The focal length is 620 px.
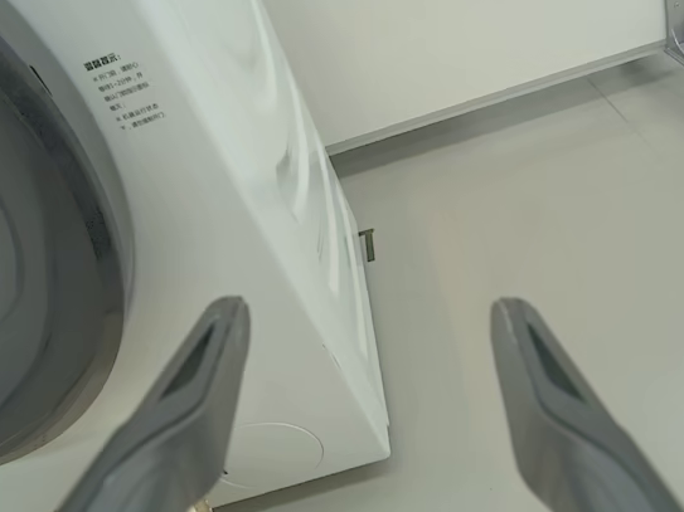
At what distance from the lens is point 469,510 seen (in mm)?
569

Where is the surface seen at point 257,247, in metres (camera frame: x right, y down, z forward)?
(-0.057, -0.006, 0.416)

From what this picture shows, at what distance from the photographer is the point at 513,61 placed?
2.924 feet

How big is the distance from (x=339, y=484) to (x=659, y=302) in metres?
0.416

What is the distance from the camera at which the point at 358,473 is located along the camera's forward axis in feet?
2.108

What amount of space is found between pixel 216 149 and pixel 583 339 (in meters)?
0.503

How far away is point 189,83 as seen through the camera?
1.179 feet

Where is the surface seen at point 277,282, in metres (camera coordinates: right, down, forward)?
(-0.045, 0.019, 0.432)

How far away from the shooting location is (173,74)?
0.355 meters

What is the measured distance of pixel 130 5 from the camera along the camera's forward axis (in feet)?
1.089

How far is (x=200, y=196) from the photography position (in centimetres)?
39.6

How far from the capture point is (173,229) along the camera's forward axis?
408mm

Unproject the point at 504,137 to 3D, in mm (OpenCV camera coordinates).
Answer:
(273, -199, 1039)

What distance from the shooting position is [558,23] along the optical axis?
0.854 metres
